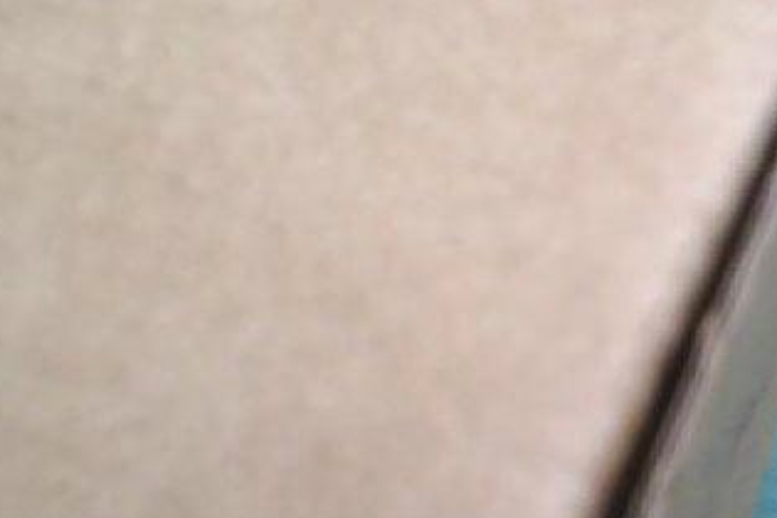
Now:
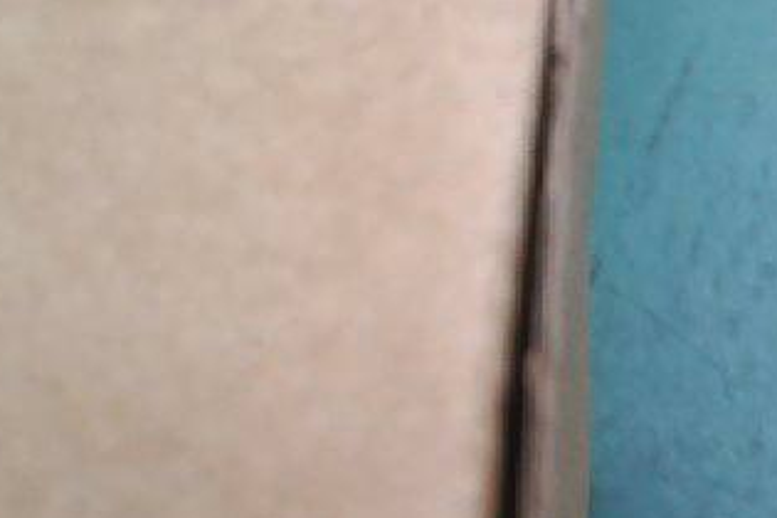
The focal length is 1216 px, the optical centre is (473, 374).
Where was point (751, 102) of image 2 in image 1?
out of view
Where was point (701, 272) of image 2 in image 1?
out of view
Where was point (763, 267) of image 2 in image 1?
out of view
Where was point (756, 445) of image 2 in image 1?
out of view
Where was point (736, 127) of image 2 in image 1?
out of view
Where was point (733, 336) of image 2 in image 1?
out of view
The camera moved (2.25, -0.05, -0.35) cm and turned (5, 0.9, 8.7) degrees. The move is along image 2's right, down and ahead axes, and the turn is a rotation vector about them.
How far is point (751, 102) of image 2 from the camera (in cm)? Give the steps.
In image 1: out of view, so can't triangulate
Depth: about 27.4 cm
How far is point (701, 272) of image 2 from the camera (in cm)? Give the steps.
In image 1: out of view, so can't triangulate
Depth: about 26.2 cm
